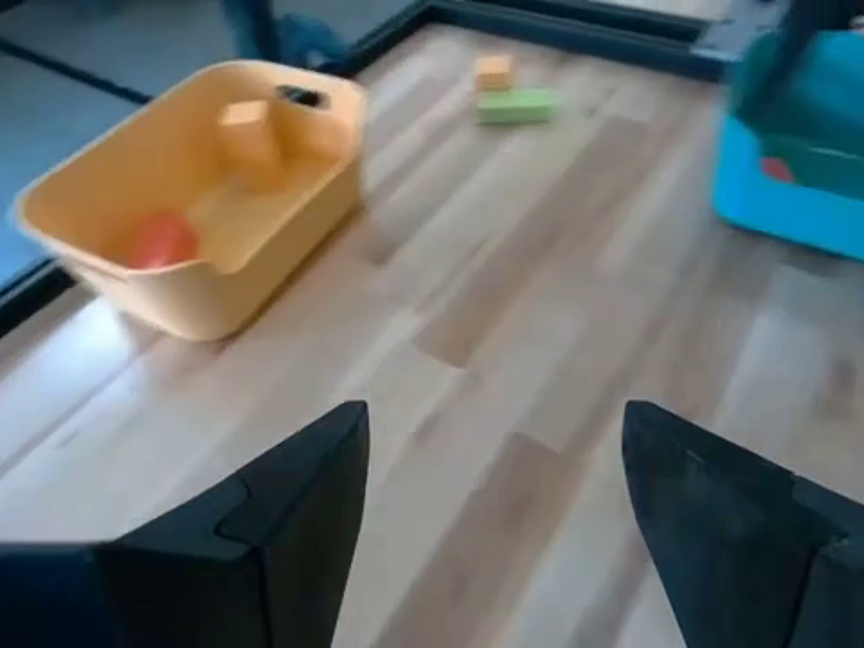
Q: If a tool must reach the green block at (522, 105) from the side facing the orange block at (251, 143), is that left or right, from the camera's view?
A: left
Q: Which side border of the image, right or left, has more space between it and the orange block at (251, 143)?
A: right
